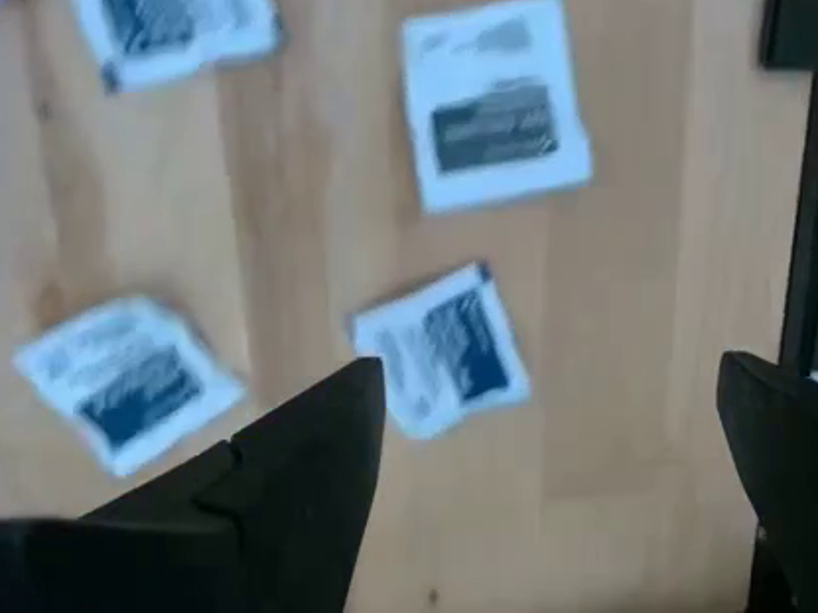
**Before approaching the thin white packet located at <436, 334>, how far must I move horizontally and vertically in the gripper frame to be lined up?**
2.7 cm left, 3.4 cm down.

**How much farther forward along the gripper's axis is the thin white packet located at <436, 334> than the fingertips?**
About 8.5 cm.

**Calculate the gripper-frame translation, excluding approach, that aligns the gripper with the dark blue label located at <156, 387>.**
10.8 cm left, 4.3 cm down.

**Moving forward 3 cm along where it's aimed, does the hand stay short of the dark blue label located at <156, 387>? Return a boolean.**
True

